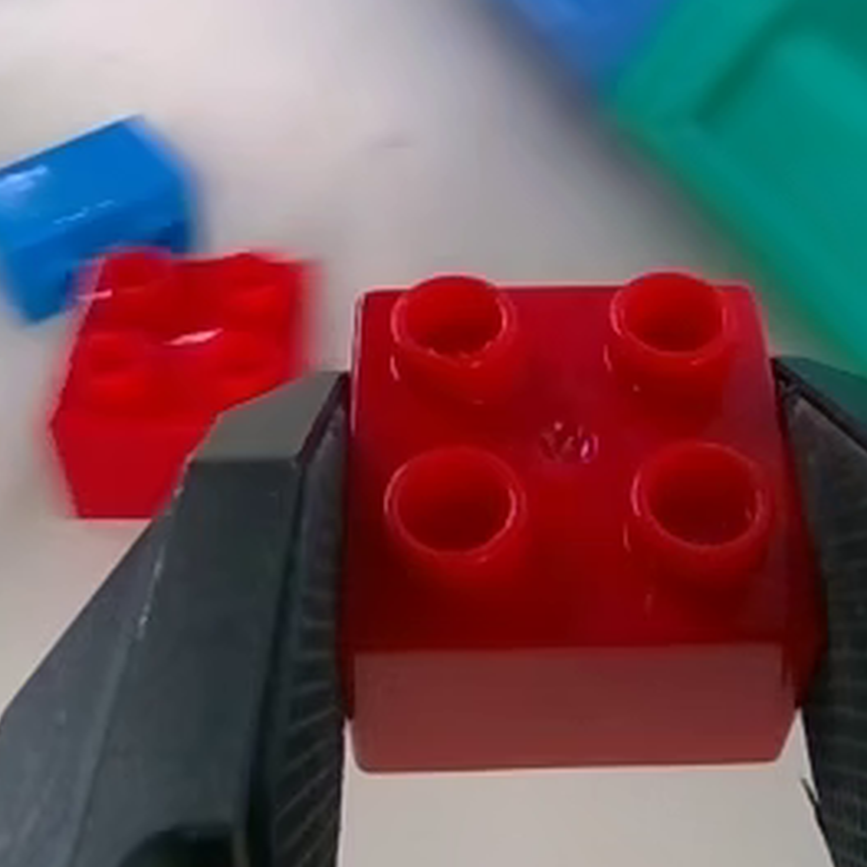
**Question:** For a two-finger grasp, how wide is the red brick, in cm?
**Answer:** 3.0

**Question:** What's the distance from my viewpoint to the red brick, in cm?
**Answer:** 8.7

